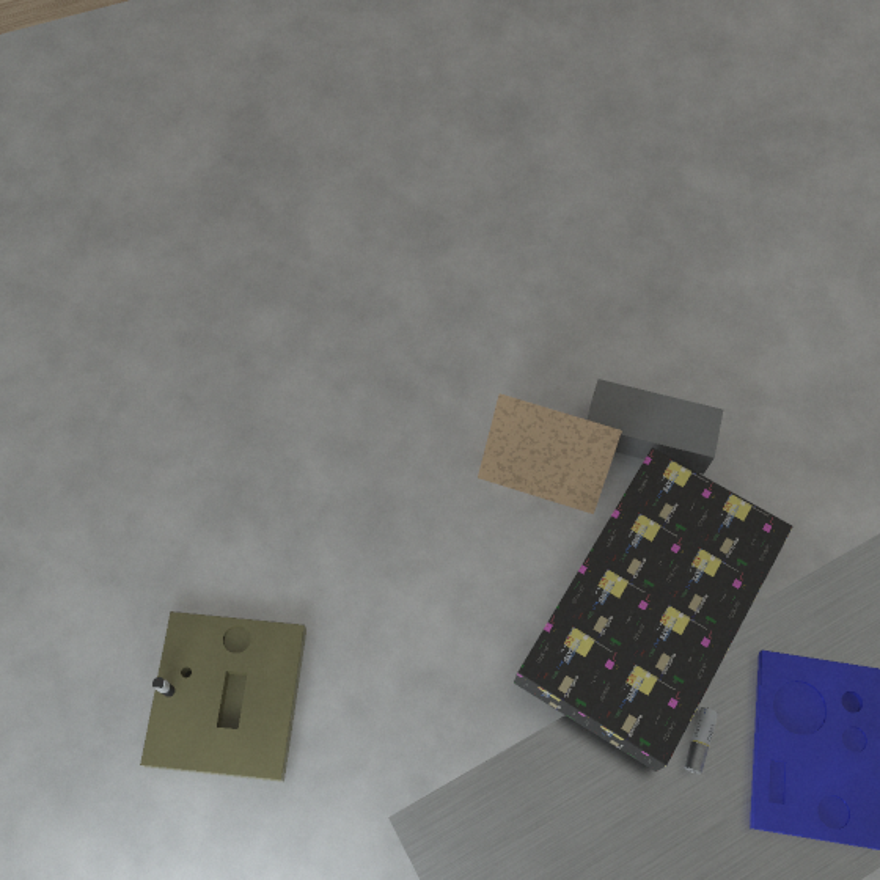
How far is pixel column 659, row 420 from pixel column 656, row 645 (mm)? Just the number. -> 196
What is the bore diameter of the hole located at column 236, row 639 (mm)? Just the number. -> 23
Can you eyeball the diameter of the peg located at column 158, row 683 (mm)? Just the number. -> 10
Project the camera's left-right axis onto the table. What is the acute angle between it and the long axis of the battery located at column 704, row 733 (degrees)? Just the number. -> 70
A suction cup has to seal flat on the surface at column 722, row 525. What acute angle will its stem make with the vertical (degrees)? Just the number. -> 0
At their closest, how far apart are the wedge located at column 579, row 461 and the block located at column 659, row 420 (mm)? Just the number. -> 10
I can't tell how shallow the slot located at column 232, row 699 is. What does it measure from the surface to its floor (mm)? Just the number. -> 15
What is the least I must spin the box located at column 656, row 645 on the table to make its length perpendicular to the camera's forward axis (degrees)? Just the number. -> 58
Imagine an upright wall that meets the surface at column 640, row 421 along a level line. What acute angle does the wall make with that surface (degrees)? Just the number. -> 90
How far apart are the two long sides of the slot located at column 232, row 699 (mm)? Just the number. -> 17
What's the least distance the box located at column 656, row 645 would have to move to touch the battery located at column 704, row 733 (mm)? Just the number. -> 7
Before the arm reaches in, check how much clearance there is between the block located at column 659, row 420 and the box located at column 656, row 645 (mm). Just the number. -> 7
